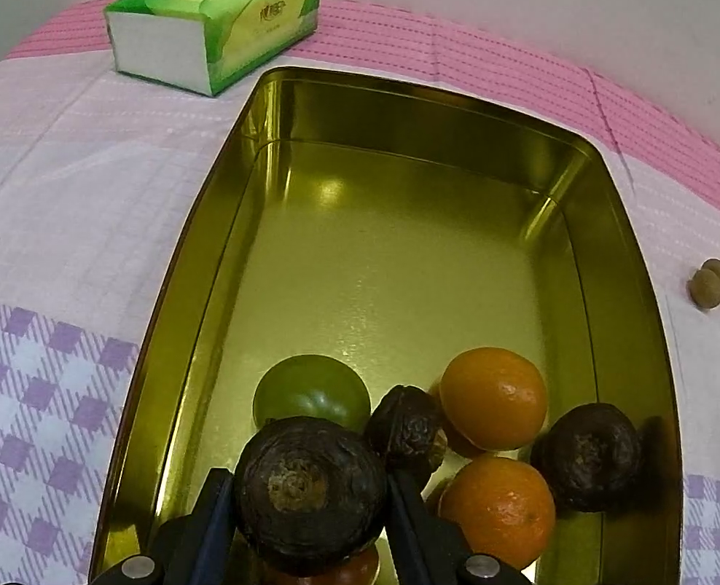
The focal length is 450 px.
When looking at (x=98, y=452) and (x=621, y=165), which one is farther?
(x=621, y=165)

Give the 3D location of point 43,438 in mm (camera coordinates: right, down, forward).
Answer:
(-121, 52, 135)

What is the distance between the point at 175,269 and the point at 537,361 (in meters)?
0.151

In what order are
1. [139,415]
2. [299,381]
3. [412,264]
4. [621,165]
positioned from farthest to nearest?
[621,165] > [412,264] > [299,381] > [139,415]

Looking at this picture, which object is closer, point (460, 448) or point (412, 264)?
point (460, 448)

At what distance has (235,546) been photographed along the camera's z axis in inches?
5.09

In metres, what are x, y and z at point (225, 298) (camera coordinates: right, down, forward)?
(-0.055, 0.002, 0.178)

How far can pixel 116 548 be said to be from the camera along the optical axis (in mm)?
90

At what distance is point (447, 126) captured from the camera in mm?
225

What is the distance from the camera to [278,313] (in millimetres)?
180

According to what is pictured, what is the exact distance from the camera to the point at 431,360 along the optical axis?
180 mm

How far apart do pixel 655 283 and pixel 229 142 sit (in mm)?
246

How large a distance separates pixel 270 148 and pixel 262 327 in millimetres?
106

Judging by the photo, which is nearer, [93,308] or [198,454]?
[198,454]

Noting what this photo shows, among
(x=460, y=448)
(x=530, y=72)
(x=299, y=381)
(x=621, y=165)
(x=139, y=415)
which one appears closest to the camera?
(x=139, y=415)

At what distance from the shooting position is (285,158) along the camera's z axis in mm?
231

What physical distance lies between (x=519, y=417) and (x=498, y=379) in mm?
14

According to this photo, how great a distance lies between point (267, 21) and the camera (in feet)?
0.871

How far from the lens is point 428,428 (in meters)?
0.128

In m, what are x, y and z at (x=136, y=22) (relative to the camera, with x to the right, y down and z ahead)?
(-0.136, -0.185, 0.231)

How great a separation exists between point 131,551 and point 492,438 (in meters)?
0.120

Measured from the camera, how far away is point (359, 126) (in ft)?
0.754

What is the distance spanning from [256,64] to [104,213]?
0.520 feet
